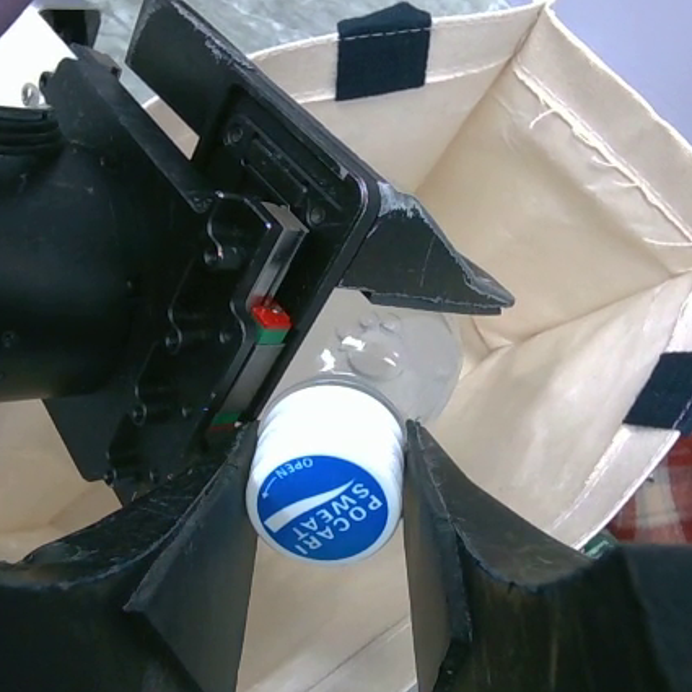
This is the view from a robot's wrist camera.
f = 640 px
In the gripper's forward direction, the gap from the tips to the canvas bag at (x=629, y=254) measures 0.155m.
The bottle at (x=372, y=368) lies roughly 0.019m from the fingertips.
Measured left/right from the fingertips, the red plaid cloth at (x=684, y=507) sits 0.257m right.
Ignoring sideways offset, the red plaid cloth is ahead of the fingertips along the gripper's axis by 0.145m.
